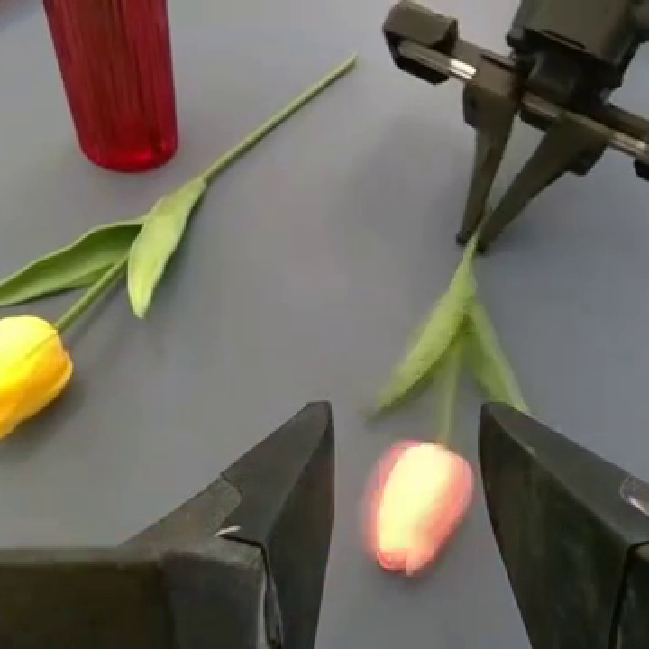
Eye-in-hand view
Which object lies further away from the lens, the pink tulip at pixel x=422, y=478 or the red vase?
The red vase, by depth.
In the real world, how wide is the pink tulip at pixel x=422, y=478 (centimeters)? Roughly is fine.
I'd put it at 4 cm.
